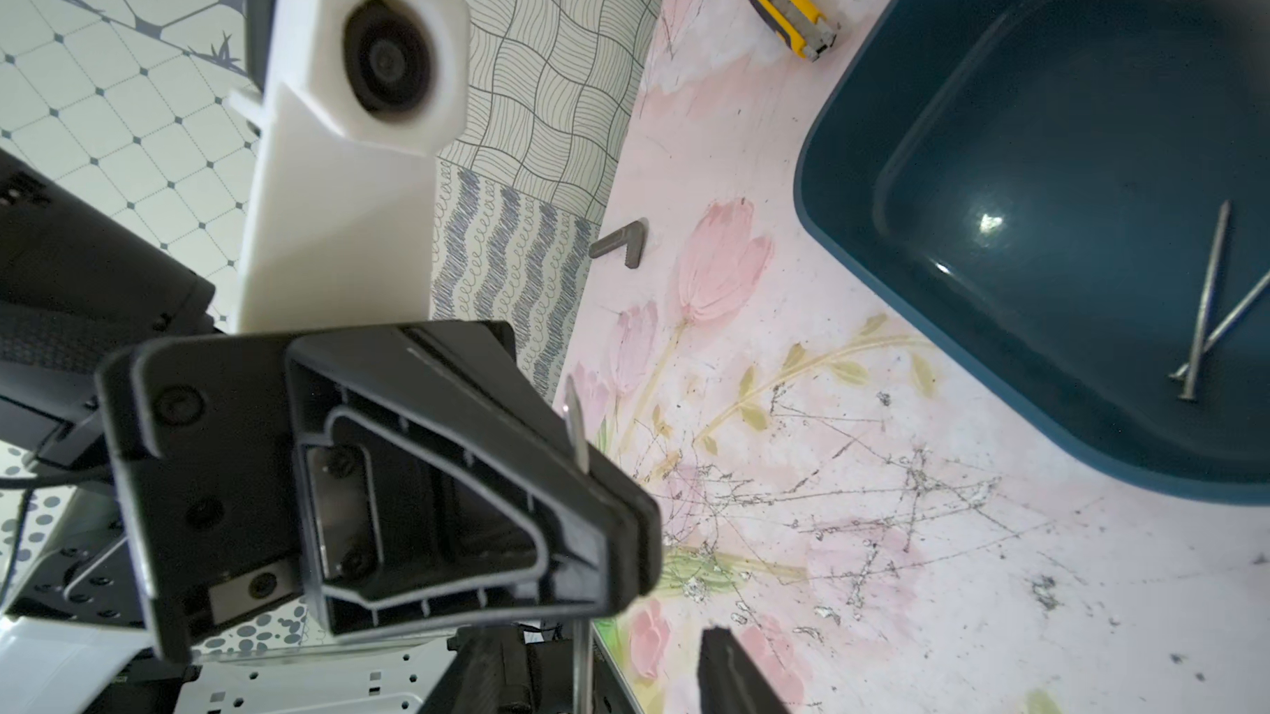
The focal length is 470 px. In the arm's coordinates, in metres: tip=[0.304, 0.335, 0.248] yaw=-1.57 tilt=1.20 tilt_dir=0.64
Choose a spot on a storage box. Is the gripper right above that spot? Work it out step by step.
Storage box: pixel (820, 220)
Where the gripper would land: (1027, 625)
Error right in the picture ≈ -0.022 m
Error up in the picture ≈ 0.197 m
Picture right, in the arm's axes = (cos(yaw), sin(yaw)) = (cos(-1.57), sin(-1.57)) = (0.001, -1.000)
Picture up, in the arm's axes = (-sin(yaw), cos(yaw)) = (1.000, 0.001)
Move = error right × picture right + error up × picture up = -0.022 × (0.001, -1.000) + 0.197 × (1.000, 0.001) = (0.197, 0.022) m
Target = tip + move = (0.304, 0.335) + (0.197, 0.022) = (0.501, 0.357) m
Length of the move = √(0.197² + 0.022²) = 0.198 m
Lined up (within 0.02 m)? 0.198 ≥ 0.02, so no
